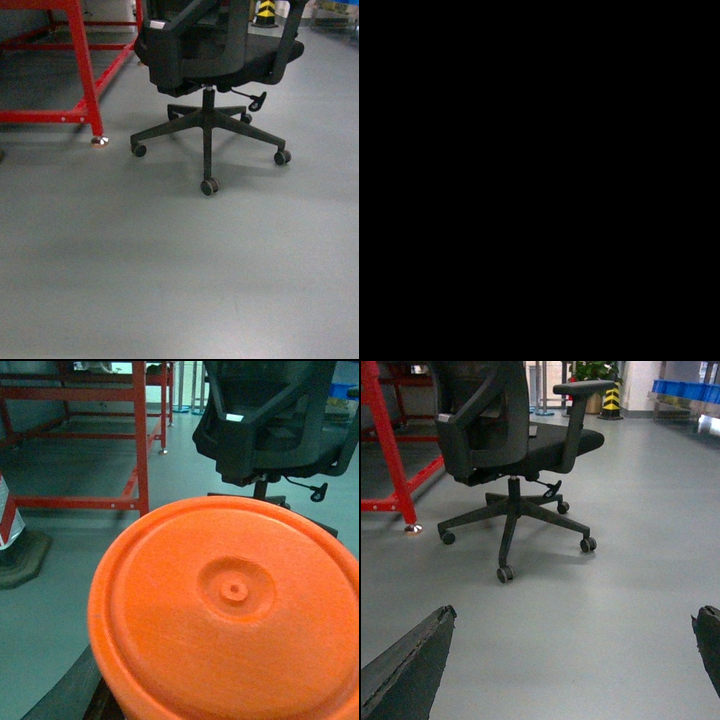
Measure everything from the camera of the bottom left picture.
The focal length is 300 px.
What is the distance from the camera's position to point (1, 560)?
995mm

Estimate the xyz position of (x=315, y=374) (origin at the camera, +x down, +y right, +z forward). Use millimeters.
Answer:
(-448, 366, 819)

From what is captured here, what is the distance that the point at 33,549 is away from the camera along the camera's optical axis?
3.703 feet

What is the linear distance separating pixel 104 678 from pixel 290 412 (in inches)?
39.18

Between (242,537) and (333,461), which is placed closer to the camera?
(242,537)

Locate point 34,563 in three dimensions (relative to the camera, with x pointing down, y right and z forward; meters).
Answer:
(0.081, -0.512, 1.050)

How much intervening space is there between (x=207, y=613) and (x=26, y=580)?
3.539ft

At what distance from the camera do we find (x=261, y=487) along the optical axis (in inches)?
47.73

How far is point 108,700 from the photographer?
0.221 ft

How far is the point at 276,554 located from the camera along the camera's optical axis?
6.5 cm

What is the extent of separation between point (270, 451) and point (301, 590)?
0.944 m

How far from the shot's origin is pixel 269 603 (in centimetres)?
6.4

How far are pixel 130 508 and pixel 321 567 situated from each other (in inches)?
48.63

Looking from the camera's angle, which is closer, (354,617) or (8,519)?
(354,617)

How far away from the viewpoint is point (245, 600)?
6.4cm

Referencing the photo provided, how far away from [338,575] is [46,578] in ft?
3.557

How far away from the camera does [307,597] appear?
0.062 metres

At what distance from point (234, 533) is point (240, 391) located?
1.043 metres

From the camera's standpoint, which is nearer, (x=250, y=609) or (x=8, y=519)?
(x=250, y=609)

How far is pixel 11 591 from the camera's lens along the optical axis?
962 mm

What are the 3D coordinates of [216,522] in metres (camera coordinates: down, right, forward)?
(-0.004, 0.008, 0.067)
